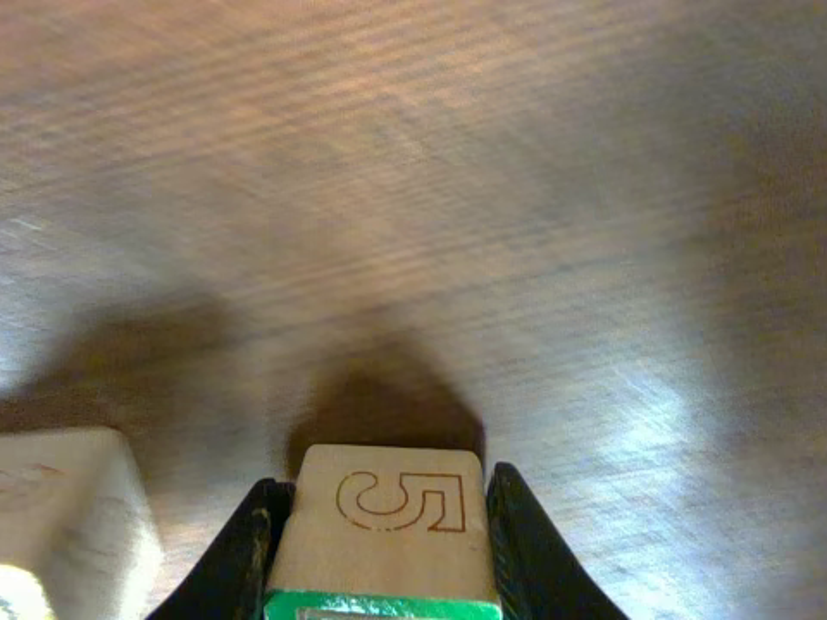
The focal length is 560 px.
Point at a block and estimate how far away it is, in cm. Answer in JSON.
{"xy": [385, 543], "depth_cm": 7.6}
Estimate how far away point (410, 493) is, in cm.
8.5
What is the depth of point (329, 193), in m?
0.081
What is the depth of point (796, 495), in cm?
10.4
